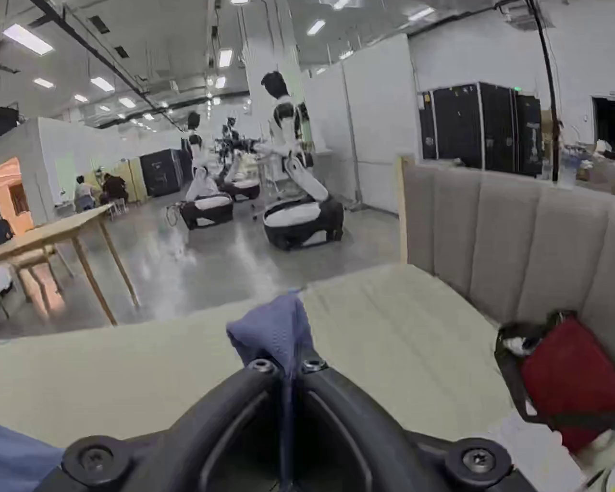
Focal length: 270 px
* **farther of pixel (398, 290) and pixel (363, 58):** Pixel (363, 58)
* **pixel (79, 290) vs pixel (297, 1) nearer:** Pixel (79, 290)
* **pixel (476, 111) depth estimate:** 2.84 meters
* **pixel (423, 193) observed depth:** 0.78 meters
* **dist pixel (363, 58) to pixel (398, 290):** 2.58 meters
* **depth at pixel (152, 259):** 2.75 meters
